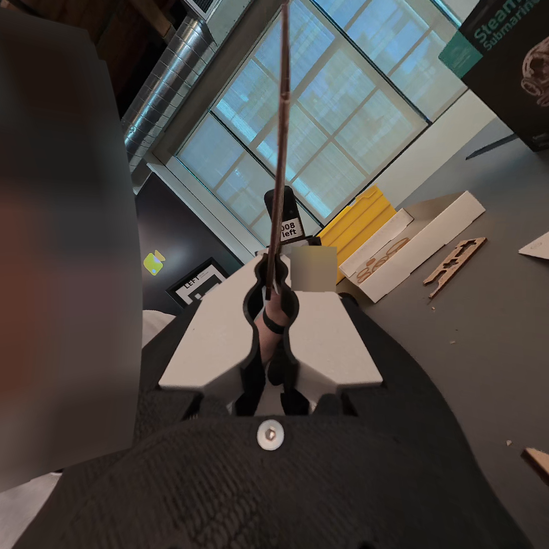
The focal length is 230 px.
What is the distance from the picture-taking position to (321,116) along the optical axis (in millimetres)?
2665

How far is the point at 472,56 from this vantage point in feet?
0.828

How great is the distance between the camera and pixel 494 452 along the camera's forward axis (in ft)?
0.347

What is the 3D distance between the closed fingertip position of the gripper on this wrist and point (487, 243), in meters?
0.221

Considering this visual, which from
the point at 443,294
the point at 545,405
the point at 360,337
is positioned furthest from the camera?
the point at 443,294

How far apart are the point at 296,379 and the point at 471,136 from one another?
3390mm

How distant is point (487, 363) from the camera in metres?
0.138

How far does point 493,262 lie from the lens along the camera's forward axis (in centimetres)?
19.9

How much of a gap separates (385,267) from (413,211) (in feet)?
0.650

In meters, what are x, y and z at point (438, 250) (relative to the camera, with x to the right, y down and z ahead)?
(0.205, -0.030, 0.287)

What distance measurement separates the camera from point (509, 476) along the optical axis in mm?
96

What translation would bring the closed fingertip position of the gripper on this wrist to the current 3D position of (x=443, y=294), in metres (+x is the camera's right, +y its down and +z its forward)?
(0.162, 0.032, 0.066)

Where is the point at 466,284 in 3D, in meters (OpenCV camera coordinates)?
(0.169, 0.009, 0.204)

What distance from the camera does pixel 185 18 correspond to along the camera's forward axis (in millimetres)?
1970

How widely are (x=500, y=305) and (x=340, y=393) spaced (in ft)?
0.564

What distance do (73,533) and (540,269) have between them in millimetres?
252

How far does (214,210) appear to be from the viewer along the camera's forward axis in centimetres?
303.9

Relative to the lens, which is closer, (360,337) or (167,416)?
(167,416)

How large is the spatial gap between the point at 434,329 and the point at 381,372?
161mm

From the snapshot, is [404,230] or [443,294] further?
[404,230]

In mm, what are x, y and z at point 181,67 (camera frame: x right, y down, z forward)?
(-843, -1867, 2079)

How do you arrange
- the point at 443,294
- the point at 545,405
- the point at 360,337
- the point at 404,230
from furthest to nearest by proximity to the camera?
1. the point at 404,230
2. the point at 443,294
3. the point at 545,405
4. the point at 360,337

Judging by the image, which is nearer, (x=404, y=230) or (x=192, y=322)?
(x=192, y=322)

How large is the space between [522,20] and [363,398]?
34.9 cm

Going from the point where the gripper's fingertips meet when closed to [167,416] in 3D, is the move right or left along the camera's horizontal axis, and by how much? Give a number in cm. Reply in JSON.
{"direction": "left", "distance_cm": 2.5}

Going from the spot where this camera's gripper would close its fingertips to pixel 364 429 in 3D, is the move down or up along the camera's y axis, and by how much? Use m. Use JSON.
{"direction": "down", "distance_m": 0.047}

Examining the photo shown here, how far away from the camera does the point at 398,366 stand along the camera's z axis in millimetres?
69
